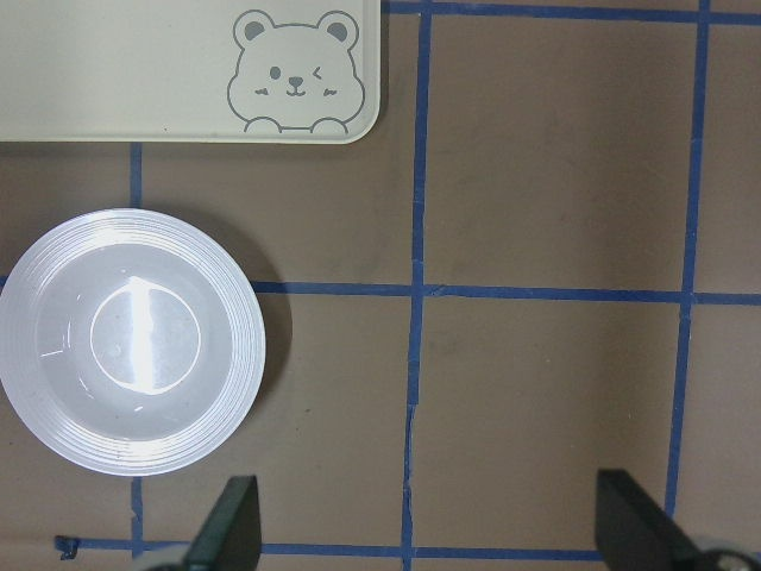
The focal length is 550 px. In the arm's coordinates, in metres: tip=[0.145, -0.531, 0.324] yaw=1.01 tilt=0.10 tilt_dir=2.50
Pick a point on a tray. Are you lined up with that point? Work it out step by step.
Tray: pixel (143, 71)
Going straight down, the gripper lands at: (395, 344)
Offset right in the image ≈ -0.209 m
Offset up in the image ≈ 0.238 m
Image right, in the arm's axes = (cos(yaw), sin(yaw)) = (cos(1.01), sin(1.01)) = (0.532, 0.847)
Image up, in the arm's axes = (-sin(yaw), cos(yaw)) = (-0.847, 0.532)
Move = offset right × image right + offset up × image up = -0.209 × (0.532, 0.847) + 0.238 × (-0.847, 0.532) = (-0.313, -0.050) m
Goal = tip + move = (0.145, -0.531) + (-0.313, -0.050) = (-0.168, -0.581) m
Distance to move = √((-0.313)² + (-0.050)²) = 0.317 m
Lined up (within 0.02 m)? 0.317 ≥ 0.02, so no
